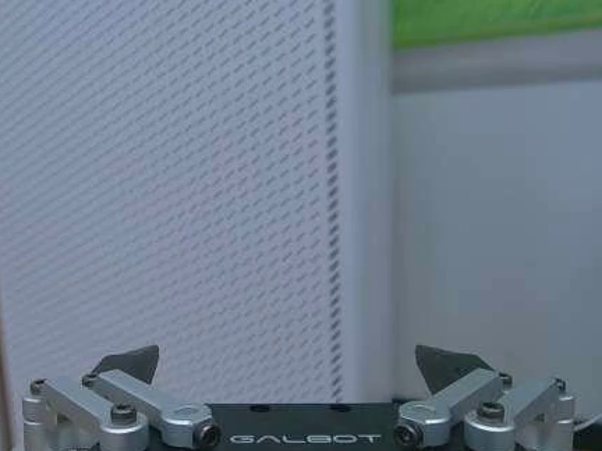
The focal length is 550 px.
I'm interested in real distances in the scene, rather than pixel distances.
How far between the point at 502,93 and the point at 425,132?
15.0 cm

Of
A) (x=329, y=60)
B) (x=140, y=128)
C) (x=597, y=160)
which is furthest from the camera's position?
(x=597, y=160)

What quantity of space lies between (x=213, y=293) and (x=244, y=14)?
0.33 metres

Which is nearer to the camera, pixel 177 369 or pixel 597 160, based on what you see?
pixel 177 369

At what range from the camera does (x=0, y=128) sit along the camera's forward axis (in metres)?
0.74

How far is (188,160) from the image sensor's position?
25.97 inches

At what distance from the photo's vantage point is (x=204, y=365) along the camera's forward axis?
0.70m

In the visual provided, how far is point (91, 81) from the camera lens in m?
0.68

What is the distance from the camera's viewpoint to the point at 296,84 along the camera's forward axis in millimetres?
608

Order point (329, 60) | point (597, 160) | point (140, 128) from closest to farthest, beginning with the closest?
point (329, 60) → point (140, 128) → point (597, 160)

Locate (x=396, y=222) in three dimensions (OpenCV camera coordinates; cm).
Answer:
(19.0, -0.6, 112.5)

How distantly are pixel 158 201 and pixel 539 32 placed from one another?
0.74 m

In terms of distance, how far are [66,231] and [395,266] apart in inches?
25.95

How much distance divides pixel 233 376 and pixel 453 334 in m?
0.59

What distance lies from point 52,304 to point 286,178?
39.9cm

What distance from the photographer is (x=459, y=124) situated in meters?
1.06

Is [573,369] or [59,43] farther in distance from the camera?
[573,369]

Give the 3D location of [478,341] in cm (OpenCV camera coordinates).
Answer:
(34.9, 23.1, 111.3)

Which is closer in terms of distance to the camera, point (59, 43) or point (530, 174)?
point (59, 43)

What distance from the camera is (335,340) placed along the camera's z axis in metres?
0.64

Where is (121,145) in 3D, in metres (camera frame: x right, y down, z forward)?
(-0.228, -0.102, 0.685)

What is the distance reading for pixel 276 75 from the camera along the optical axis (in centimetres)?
61.3

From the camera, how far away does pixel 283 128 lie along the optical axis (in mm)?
620
